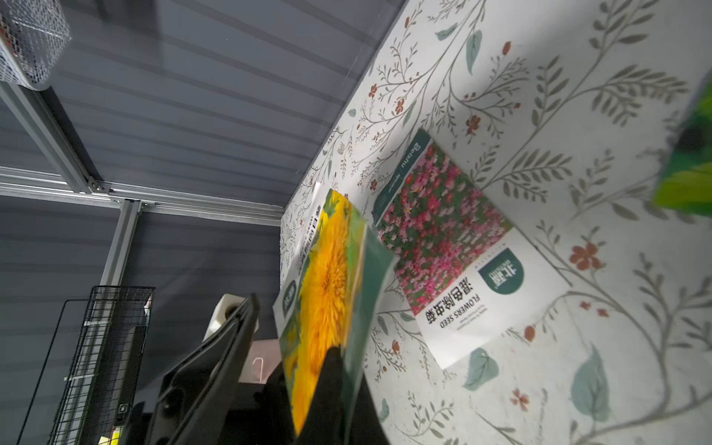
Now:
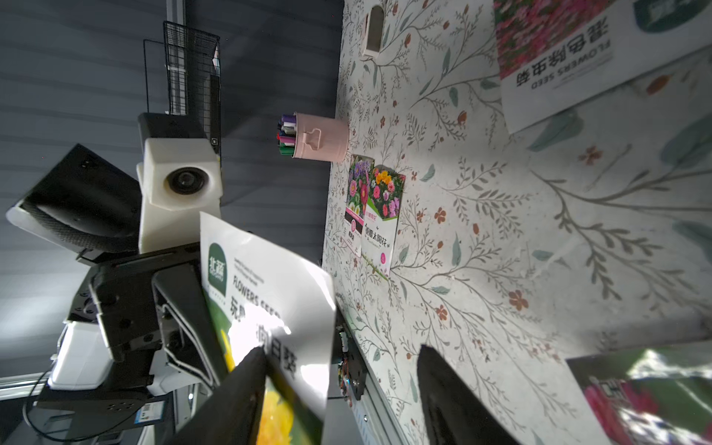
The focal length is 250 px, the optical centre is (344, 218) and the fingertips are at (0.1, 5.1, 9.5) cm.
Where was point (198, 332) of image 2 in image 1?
out of view
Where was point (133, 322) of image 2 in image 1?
out of view
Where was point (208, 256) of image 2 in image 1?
out of view
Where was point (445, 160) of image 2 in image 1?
[395, 394]
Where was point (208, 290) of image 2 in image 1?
out of view
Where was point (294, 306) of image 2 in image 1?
out of view
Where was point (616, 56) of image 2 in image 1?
[488, 308]
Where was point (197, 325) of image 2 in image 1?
out of view
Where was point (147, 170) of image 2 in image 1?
out of view
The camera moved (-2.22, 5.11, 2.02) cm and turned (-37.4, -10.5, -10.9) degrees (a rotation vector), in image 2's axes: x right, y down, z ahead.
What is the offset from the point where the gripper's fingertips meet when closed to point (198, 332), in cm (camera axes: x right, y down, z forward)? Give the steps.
Same point in image 1: out of view, so can't triangulate
Depth ≈ 12.2 cm
Right of the camera ≈ -7.2 cm
Down from the camera ≈ 5.2 cm
Offset = (right, down, depth) − fingertips = (-7.2, 5.2, 12.2) − (0.1, 5.1, 9.5) = (-7.3, 0.1, 2.7) cm
Between the fingers? no
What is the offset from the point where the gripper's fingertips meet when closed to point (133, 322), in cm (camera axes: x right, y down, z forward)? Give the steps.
Same point in image 1: out of view, so can't triangulate
Depth ≈ 15.2 cm
Right of the camera ≈ -12.9 cm
Down from the camera ≈ 5.9 cm
Offset = (right, down, depth) − fingertips = (-12.9, 5.9, 15.2) − (0.1, 5.1, 9.5) = (-13.0, 0.8, 5.7) cm
Between the fingers? no
